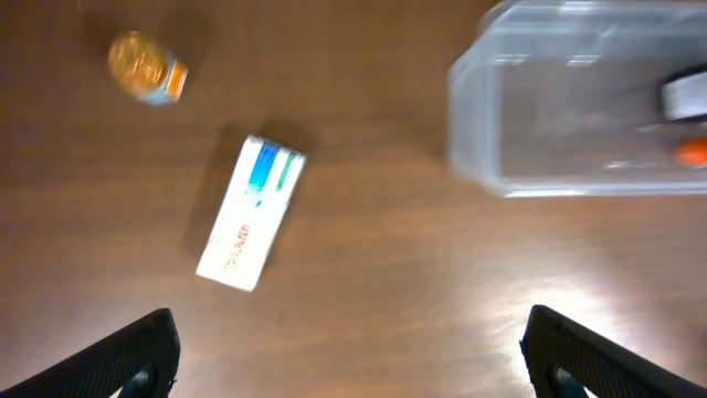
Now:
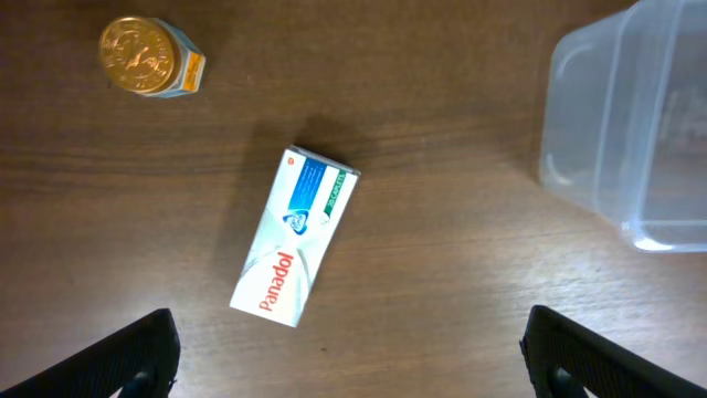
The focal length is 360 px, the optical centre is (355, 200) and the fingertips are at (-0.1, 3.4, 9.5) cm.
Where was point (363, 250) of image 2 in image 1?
[311, 228]
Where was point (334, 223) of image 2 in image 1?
[285, 199]
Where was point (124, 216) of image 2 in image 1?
[112, 200]
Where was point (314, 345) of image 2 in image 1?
[271, 315]
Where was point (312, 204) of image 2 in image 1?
[267, 181]
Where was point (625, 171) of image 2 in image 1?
[483, 142]
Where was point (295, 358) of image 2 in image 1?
[254, 328]
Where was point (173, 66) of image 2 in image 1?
[161, 74]
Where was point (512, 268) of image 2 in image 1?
[436, 246]
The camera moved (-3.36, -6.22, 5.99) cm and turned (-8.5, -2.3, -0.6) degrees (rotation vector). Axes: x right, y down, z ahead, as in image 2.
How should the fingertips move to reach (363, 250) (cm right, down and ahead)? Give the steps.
Same point in image 1: (311, 228)
Lens distortion: small
With the camera's turn undone = (311, 228) rotated by (8.5, 2.3, 0.6) degrees = (326, 174)
Disparity in y = 174 − 250 = -76 px
Pixels from centre = 174 − 200 = -26 px
Depth = (focal length × move down − pixels from centre × move ahead) / disparity = (360 × (-6.22) − (-26) × 5.99) / (-76) = (-2239.2 − (-155.74)) / (-76) = -2083.46 / (-76) = 27.4 cm
Right of the camera = (x − centre x) × depth / focal length = (363 − 355) × 27.4 / 360 = 0.6 cm
Down from the camera = (y − centre y) × depth / focal length = (250 − 200) × 27.4 / 360 = 3.8 cm
From the fingertips = (right, down, depth) − fingertips = (0.6, 3.8, 27.4) − (-0.1, 3.4, 9.5) = (0.7, 0.4, 17.9) cm
Between the fingers? no
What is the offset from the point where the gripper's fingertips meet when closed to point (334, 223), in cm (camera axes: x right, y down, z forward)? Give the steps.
Same point in image 1: (285, 199)
Lens distortion: small
With the camera's turn undone = (285, 199) rotated by (8.5, 2.3, 0.6) degrees = (299, 145)
Disparity in y = 145 − 223 = -78 px
Pixels from centre = 145 − 200 = -55 px
Depth = (focal length × move down − pixels from centre × move ahead) / disparity = (360 × (-6.22) − (-55) × 5.99) / (-78) = (-2239.2 − (-329.45)) / (-78) = -1909.75 / (-78) = 24.5 cm
Right of the camera = (x − centre x) × depth / focal length = (334 − 355) × 24.5 / 360 = -1.4 cm
Down from the camera = (y − centre y) × depth / focal length = (223 − 200) × 24.5 / 360 = 1.6 cm
From the fingertips = (right, down, depth) − fingertips = (-1.4, 1.6, 24.5) − (-0.1, 3.4, 9.5) = (-1.3, -1.8, 15.0) cm
Between the fingers? no
